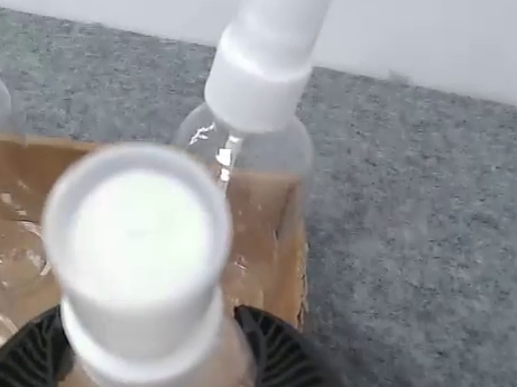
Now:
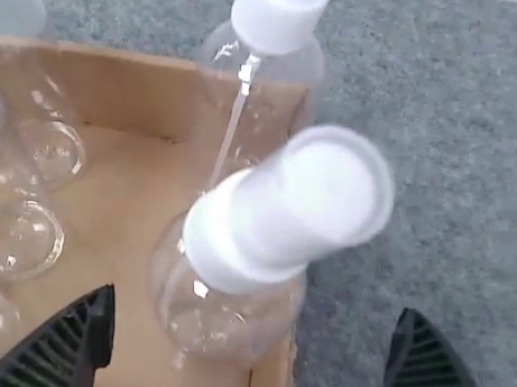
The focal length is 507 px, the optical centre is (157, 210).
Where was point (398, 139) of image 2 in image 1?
[397, 238]
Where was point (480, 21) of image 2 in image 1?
[467, 120]
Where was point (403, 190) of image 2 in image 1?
[409, 291]
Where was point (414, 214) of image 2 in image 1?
[426, 321]
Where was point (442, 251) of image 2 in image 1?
[464, 364]
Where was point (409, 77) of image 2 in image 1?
[402, 175]
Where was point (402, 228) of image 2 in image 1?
[414, 336]
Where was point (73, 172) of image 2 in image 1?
[42, 275]
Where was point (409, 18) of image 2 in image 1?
[394, 118]
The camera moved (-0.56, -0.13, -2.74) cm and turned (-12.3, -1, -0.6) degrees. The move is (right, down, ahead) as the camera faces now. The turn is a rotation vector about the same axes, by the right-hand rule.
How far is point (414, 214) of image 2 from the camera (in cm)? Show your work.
Match in image 1: (426, 321)
Lens distortion: small
Without the rotation = (426, 321) rotated by (12.3, 1, 0.6) degrees = (430, 214)
Shift in x = 430 - 414 = 16 px
Pixels from centre = 430 - 157 = 273 px
Depth = (focal length * move right - pixels from centre * move ahead) / shift = (507 * (-0.56) - 273 * (-2.74)) / 16 = (-283.92 - (-748.02)) / 16 = 464.1 / 16 = 29.0 cm
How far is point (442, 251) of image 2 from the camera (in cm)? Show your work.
Match in image 1: (464, 364)
Lens distortion: small
Without the rotation = (464, 364) rotated by (12.3, 1, 0.6) degrees = (462, 255)
Shift in x = 462 - 442 = 20 px
Pixels from centre = 462 - 157 = 305 px
Depth = (focal length * move right - pixels from centre * move ahead) / shift = (507 * (-0.56) - 305 * (-2.74)) / 20 = (-283.92 - (-835.7)) / 20 = 551.78 / 20 = 27.6 cm
